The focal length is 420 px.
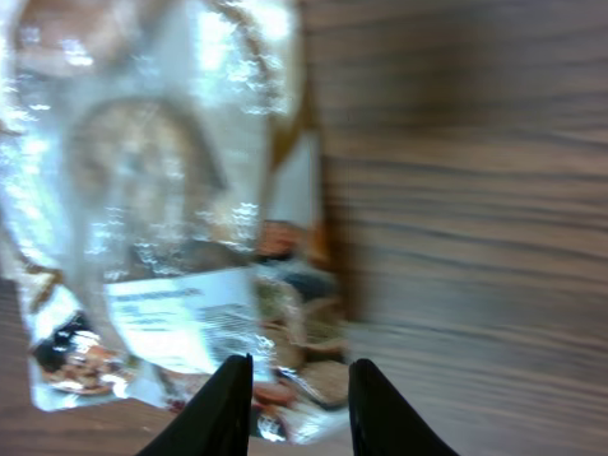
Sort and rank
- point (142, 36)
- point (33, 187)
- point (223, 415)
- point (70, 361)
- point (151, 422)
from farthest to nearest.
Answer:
point (151, 422), point (70, 361), point (33, 187), point (142, 36), point (223, 415)

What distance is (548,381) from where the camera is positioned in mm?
151

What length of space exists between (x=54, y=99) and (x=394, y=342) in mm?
151

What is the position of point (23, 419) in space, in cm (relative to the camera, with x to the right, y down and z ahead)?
(-17.2, 11.7, 25.1)

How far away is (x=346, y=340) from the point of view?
0.545ft

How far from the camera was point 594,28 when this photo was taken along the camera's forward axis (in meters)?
0.107

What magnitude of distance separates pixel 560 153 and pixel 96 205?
0.151 m

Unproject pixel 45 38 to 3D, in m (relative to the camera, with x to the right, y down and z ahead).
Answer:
(-0.086, -0.063, 0.135)

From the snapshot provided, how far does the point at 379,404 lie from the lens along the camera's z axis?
0.230 ft

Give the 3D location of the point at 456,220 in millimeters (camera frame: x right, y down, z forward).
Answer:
(50, -2, 136)

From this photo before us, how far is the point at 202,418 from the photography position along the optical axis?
0.213 ft

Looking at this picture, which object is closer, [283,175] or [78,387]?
[283,175]

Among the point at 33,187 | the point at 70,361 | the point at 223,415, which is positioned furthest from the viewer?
the point at 70,361

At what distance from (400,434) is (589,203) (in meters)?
0.103

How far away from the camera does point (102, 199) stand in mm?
143

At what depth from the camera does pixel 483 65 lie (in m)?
0.116

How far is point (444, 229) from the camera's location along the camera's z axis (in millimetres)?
138

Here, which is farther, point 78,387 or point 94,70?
point 78,387

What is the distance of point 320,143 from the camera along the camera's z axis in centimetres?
13.6

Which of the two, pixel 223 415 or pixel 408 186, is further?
pixel 408 186

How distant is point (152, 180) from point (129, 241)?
24mm

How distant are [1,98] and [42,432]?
207 mm
